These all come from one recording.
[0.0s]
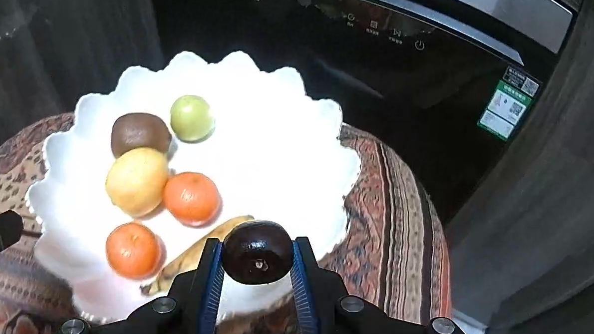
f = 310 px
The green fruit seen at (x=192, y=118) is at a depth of 0.31 meters.
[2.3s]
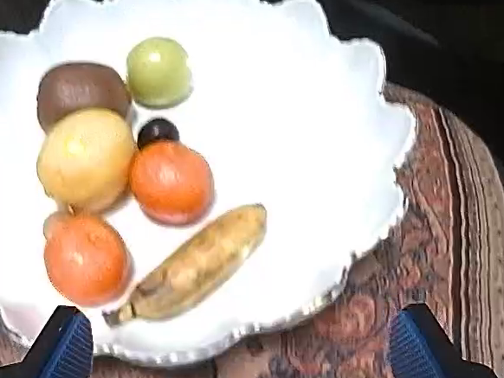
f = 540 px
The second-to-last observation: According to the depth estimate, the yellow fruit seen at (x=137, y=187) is 0.24 meters from the camera.
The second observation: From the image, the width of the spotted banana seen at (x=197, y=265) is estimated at 0.03 meters.
